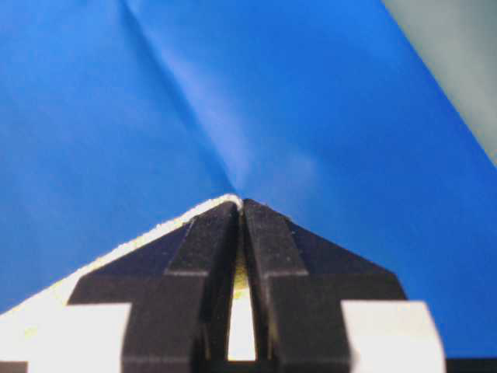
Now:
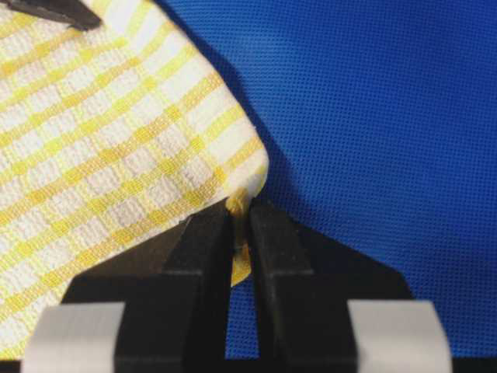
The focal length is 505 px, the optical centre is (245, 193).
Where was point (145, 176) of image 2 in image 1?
hidden
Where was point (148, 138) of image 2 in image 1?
hidden
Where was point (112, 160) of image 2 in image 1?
hidden
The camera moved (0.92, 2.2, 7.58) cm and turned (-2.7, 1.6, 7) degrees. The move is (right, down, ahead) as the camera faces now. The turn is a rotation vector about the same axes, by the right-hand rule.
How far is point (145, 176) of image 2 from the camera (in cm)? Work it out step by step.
Same point in image 1: hidden, so can't triangulate
Depth by eye ≈ 17.2 cm
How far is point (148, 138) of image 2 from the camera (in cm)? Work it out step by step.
Same point in image 1: hidden, so can't triangulate
Depth by eye ≈ 17.5 cm
